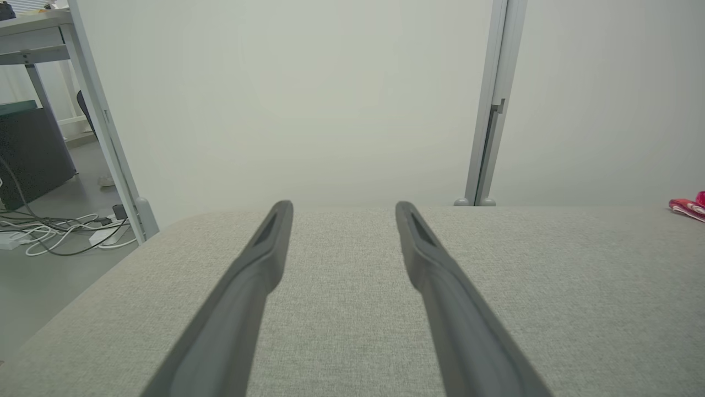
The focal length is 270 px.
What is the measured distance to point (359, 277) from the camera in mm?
299

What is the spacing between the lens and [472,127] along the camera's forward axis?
0.676m

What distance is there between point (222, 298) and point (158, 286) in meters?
0.321

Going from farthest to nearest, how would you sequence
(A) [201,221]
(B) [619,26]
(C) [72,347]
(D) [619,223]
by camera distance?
(B) [619,26]
(A) [201,221]
(D) [619,223]
(C) [72,347]

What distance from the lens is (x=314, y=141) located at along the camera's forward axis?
0.720 metres

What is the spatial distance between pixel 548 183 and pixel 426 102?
40.5 centimetres

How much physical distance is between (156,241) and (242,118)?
0.392 m

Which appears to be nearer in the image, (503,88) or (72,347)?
(72,347)

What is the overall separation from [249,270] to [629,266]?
0.406 metres

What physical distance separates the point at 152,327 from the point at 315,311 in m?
0.159

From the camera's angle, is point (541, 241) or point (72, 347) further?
point (541, 241)

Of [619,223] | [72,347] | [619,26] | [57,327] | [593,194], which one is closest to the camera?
[72,347]

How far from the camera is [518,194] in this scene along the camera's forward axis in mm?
746

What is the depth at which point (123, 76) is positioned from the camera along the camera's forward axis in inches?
26.77

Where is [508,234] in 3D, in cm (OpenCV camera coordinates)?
(21.0, 5.8, 36.2)

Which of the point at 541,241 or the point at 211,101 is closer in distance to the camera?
the point at 541,241

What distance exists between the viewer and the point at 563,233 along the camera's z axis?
356 millimetres

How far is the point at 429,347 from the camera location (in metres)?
0.221

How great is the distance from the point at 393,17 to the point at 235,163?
54.7cm

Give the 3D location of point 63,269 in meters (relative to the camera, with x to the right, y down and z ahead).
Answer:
(-1.069, 0.291, 0.946)

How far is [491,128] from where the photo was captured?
68.6cm

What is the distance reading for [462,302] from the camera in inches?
2.46

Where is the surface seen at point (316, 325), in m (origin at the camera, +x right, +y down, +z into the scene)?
(-0.032, 0.122, 0.246)
